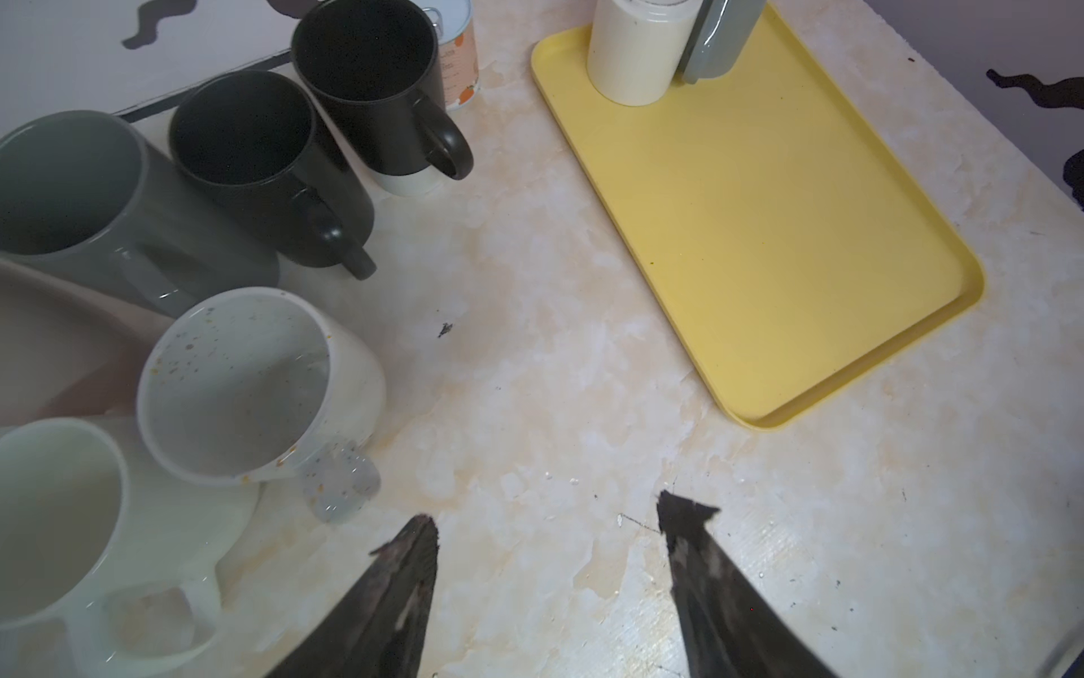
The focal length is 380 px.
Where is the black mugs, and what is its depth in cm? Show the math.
Location: (384, 127)
Edge pixels: (324, 110), (441, 76)
Span in the image = √((441 - 324)² + (110 - 76)²) = 122 px
Actual span ≈ 7.4 cm
Depth = focal length · actual span / span in the image = 380 · 7.4 / 122 = 23.0 cm
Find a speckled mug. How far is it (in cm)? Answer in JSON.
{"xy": [352, 376], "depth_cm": 20.7}
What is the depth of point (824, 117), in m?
0.37
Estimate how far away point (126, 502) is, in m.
0.17
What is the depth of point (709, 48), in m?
0.33
